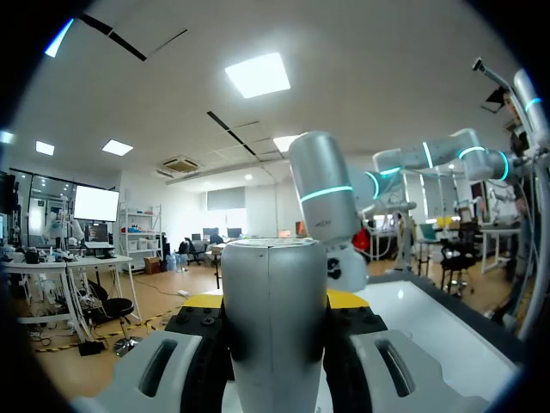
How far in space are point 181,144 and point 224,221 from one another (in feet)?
9.295

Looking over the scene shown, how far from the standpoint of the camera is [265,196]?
5113 mm

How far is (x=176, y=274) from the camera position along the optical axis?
140.93 inches

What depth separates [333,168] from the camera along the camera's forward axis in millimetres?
278

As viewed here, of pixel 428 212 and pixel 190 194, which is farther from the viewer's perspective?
pixel 190 194

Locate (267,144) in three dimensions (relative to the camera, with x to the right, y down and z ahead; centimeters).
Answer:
(-22.8, -132.9, 334.3)

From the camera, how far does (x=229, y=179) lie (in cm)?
491.7

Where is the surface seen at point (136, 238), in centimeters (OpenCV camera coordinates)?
(-353.7, 63.8, 344.0)

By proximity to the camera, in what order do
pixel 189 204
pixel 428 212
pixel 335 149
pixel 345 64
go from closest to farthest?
pixel 335 149, pixel 345 64, pixel 428 212, pixel 189 204

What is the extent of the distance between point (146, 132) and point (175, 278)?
290.9 centimetres

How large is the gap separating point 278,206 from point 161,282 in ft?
11.568

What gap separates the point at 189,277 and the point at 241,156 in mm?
2913

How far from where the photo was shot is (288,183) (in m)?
5.044

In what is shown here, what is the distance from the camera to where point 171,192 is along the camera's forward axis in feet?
15.752

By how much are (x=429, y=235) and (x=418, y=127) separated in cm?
202.6

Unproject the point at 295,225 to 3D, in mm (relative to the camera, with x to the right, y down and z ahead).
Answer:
(424, 350, 4906)

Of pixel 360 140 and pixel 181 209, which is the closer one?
pixel 360 140

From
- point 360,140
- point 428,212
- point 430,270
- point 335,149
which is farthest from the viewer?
point 428,212

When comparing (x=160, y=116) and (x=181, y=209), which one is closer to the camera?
(x=160, y=116)

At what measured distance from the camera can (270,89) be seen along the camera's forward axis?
69.50 inches

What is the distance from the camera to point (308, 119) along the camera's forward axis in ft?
8.319

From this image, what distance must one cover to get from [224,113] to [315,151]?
2469mm

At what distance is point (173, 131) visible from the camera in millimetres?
2356
